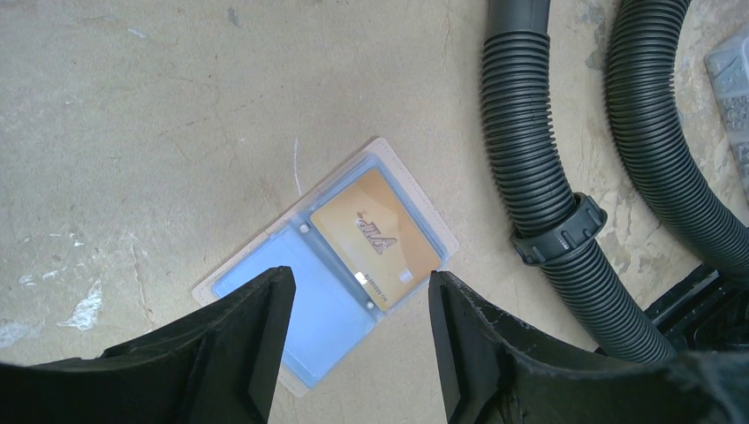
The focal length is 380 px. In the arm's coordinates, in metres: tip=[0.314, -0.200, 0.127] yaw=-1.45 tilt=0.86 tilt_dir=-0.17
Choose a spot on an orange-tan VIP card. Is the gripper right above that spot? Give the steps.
Orange-tan VIP card: pixel (365, 224)
Going straight down, the gripper lands at: (313, 244)
Gap right in the image ≈ 0.034 m
Gap up in the image ≈ 0.014 m
Image right, in the arm's axes = (cos(yaw), sin(yaw)) = (cos(-1.45), sin(-1.45)) = (0.121, -0.993)
Image up, in the arm's axes = (-sin(yaw), cos(yaw)) = (0.993, 0.121)
Move = gap right × image right + gap up × image up = 0.034 × (0.121, -0.993) + 0.014 × (0.993, 0.121) = (0.018, -0.032) m
New position = tip + move = (0.314, -0.200) + (0.018, -0.032) = (0.332, -0.232) m
Length of the move = √(0.018² + (-0.032)²) = 0.037 m
Lined up (within 0.02 m)? 0.037 ≥ 0.02, so no
